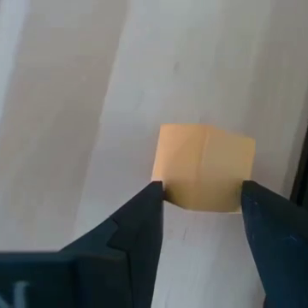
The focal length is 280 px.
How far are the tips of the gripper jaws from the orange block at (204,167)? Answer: I'd put it at 0.6 inches.
